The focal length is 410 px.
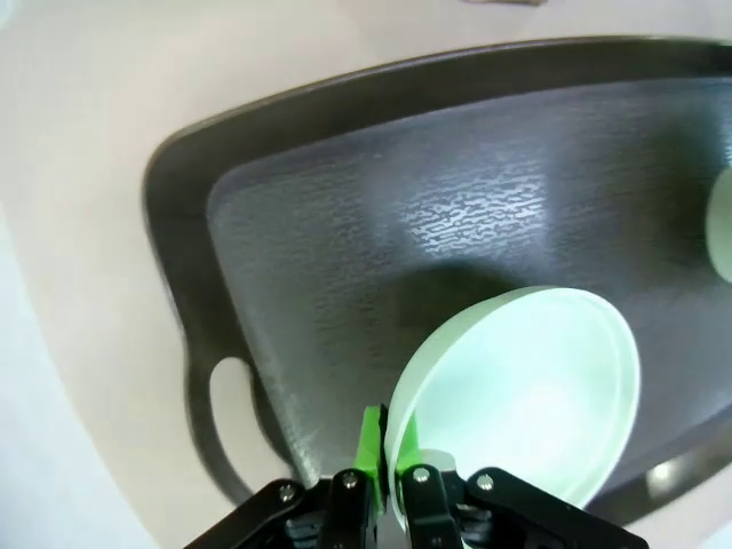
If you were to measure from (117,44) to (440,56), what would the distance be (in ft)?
0.499

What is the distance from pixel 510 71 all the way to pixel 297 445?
21.1cm

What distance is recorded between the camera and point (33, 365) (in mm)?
179

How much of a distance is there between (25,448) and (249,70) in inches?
10.29

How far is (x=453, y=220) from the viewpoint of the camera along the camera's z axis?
0.605ft

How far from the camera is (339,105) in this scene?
0.541 ft

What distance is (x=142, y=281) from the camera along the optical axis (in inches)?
6.93

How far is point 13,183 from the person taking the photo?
15.7 centimetres

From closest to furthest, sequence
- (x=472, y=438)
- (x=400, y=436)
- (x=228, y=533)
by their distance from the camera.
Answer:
(x=228, y=533) < (x=400, y=436) < (x=472, y=438)

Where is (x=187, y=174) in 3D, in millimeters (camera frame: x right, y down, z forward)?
(-74, -47, 165)

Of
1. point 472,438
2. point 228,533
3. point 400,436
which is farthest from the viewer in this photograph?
point 472,438

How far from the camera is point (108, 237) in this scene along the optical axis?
0.556 ft

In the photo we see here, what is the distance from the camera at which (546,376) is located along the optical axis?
15.8 centimetres

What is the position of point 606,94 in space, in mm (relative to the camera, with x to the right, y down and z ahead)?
(128, -98, 172)

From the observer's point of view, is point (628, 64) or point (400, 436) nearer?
point (400, 436)

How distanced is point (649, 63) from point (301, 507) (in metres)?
0.264

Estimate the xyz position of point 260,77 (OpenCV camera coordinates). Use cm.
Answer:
(-4.3, -8.9, 16.2)

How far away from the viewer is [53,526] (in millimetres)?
204

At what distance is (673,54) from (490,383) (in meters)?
0.223

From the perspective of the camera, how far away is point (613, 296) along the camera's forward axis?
20.0 centimetres

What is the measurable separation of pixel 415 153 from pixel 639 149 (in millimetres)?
128

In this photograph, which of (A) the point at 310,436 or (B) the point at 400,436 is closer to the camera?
(B) the point at 400,436
